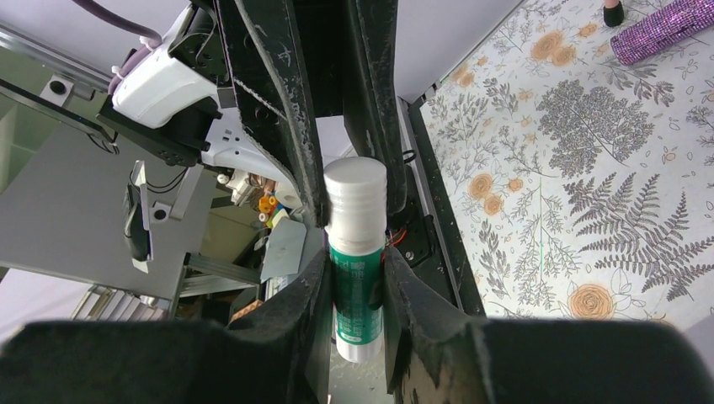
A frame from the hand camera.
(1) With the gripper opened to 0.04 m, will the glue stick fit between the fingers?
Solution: yes
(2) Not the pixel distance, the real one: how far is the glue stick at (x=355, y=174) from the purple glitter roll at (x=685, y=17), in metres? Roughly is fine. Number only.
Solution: 0.43
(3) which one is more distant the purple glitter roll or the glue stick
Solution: purple glitter roll
